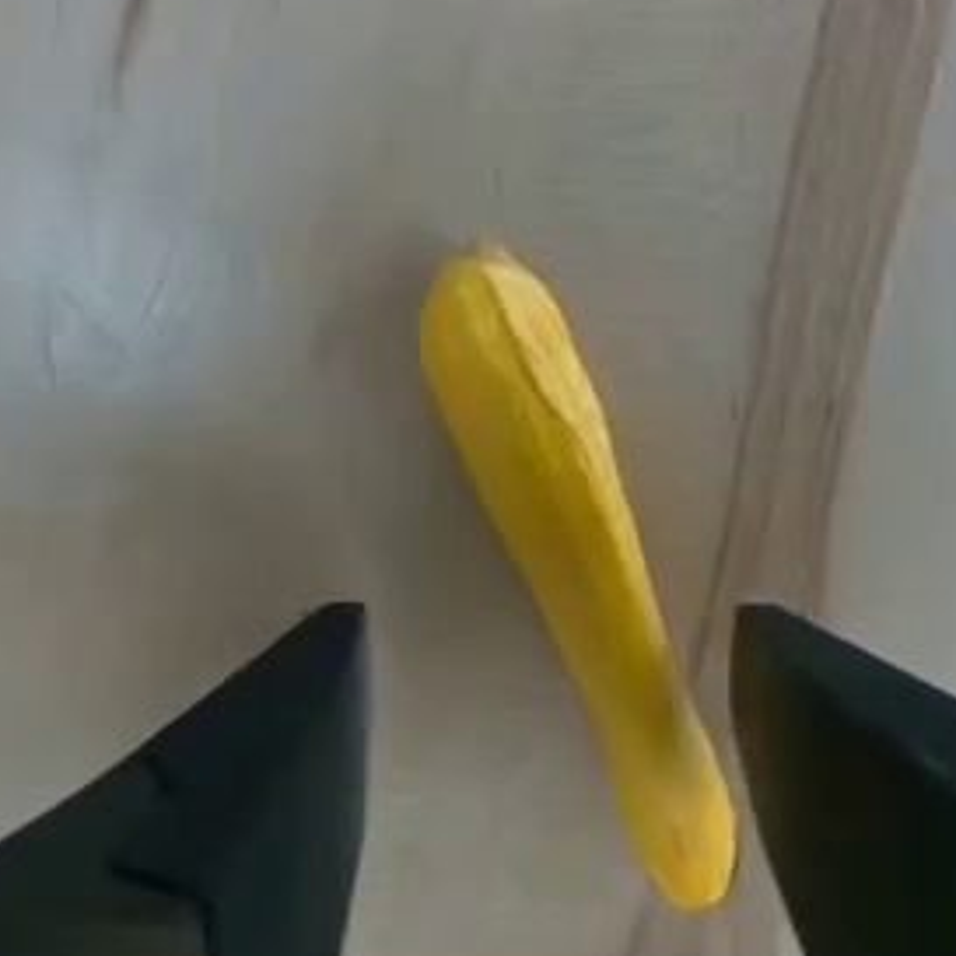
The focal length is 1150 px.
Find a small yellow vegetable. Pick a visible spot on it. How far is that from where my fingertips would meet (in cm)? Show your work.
Where the fingertips would meet: pixel (585, 654), depth ≈ 10.9 cm
Small yellow vegetable: pixel (572, 562), depth ≈ 10.8 cm
Ahead = object depth − fingertip depth = 10.8 − 10.9 = -0.1 cm
Right of the fingertips ≈ -0.1 cm
Down from the fingertips ≈ -0.9 cm
Distance = √(ahead² + right² + down²) = √((-0.1)² + (-0.1)² + (-0.9)²) = 0.9 cm
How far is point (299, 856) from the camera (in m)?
0.073
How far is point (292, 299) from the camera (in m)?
0.109
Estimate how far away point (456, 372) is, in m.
0.106
